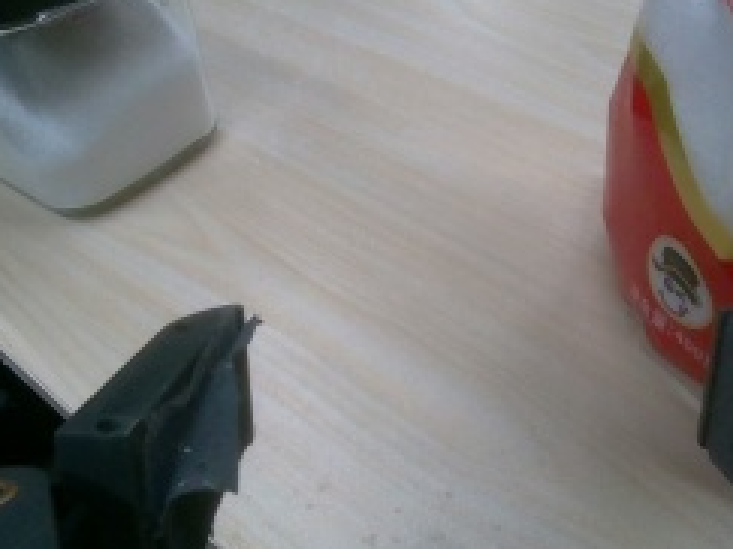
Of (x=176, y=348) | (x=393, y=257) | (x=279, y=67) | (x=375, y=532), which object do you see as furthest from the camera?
(x=279, y=67)

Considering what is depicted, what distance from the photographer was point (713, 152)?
5.11 inches

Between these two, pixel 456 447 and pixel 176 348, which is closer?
pixel 176 348

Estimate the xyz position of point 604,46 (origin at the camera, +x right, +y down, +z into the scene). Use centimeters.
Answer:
(10.7, -10.1, 28.8)

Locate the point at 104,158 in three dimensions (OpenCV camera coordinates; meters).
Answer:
(-0.083, -0.037, 0.216)

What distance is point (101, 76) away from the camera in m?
0.203

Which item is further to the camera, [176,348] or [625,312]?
[625,312]

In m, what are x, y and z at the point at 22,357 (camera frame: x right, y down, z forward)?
(-0.098, 0.024, 0.194)

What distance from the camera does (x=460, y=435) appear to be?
165 mm

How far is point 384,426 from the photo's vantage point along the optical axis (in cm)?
16.8

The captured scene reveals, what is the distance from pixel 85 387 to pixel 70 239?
6.4 centimetres

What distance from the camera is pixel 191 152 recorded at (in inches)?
9.94

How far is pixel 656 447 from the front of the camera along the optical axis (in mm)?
157

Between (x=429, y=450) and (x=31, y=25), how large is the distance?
0.152 metres

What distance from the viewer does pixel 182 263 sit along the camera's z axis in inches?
8.46

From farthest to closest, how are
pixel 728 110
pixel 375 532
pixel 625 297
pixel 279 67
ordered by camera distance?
1. pixel 279 67
2. pixel 625 297
3. pixel 375 532
4. pixel 728 110

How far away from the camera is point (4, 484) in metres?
0.067

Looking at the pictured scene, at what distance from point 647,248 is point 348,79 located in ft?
0.548

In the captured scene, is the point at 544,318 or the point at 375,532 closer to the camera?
the point at 375,532

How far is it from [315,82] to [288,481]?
7.09 inches

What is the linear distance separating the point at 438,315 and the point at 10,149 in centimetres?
14.2

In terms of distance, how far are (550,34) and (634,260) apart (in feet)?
0.568

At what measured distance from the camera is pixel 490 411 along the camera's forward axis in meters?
0.169
